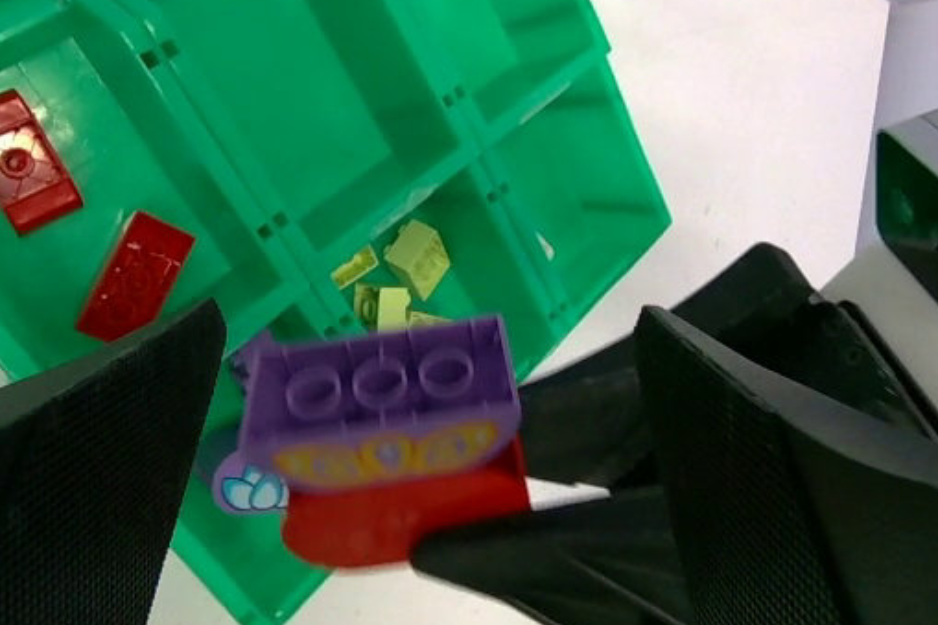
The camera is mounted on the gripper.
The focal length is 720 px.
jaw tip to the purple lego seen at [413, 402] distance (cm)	3.0
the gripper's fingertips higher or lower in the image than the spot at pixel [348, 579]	higher
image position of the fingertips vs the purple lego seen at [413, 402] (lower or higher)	higher
